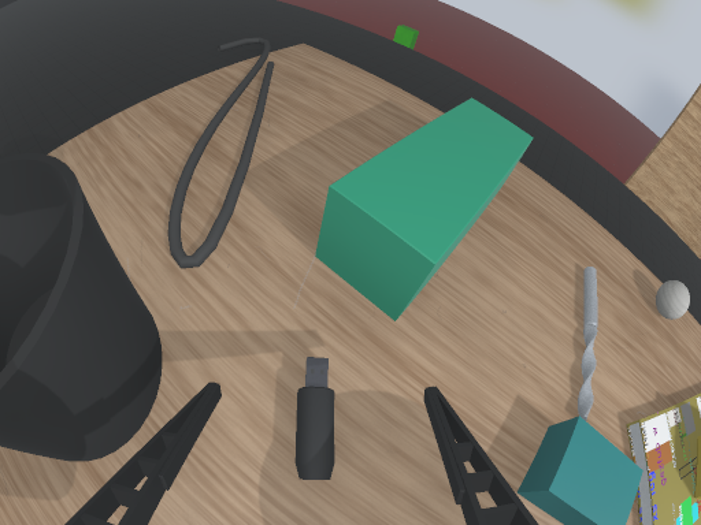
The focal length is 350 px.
[request] Please estimate how far the mug near (82, 327) lies from the block near (416, 203). Roughly is fine.
[reply] 12 cm.
[request] Can you measure the plug near (315, 423) to the surface at (0, 209)? Roughly is fine.
[reply] 14 cm.
[request] Nearer to camera: the plug near (315, 423), or the ball near (672, 300)?
[reply] The plug.
[request] From where the camera is, is the mug near (82, 327) the more distant one compared to the surface at (91, 134)? Answer yes or no.
[reply] No.
[request] From where the camera stands, is the surface at (514, 386) or the surface at (0, 209) closer?
[reply] The surface at (0, 209).
[request] whether the surface at (348, 127) is farther from the viewer than the block near (416, 203)
Answer yes or no.
[reply] Yes.
[request] camera to the surface at (537, 227) distance pls
Roughly is fine.
[reply] 21 cm.
